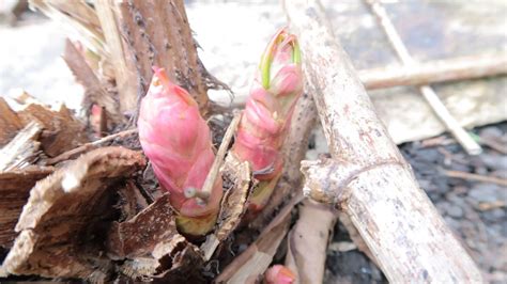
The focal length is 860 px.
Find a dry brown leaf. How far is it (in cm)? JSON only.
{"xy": [230, 202], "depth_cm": 18.7}
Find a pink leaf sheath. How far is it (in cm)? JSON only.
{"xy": [270, 112], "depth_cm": 19.1}
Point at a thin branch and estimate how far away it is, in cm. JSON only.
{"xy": [88, 146], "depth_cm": 19.7}
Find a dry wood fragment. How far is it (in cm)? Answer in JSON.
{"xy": [291, 157], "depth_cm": 22.1}
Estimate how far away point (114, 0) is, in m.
0.199
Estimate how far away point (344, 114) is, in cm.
19.5
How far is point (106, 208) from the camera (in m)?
0.178
